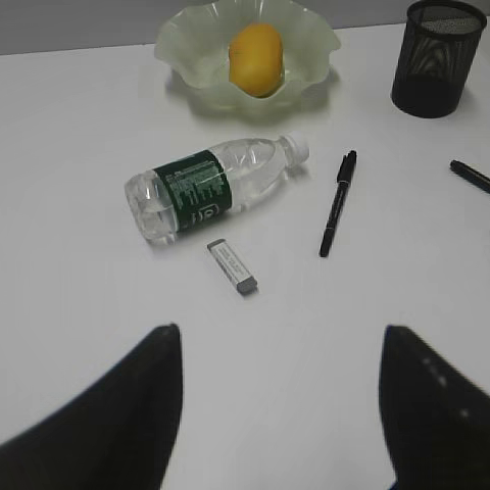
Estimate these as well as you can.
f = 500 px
### How wide does the yellow mango at (x=255, y=48) measure? Reply in plain English.
5.9 cm

